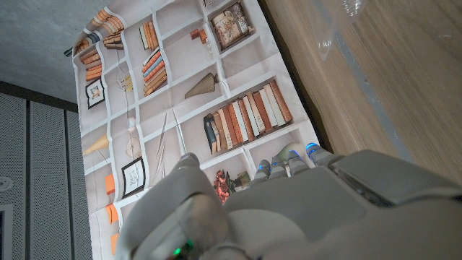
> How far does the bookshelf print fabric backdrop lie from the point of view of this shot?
25.5 inches
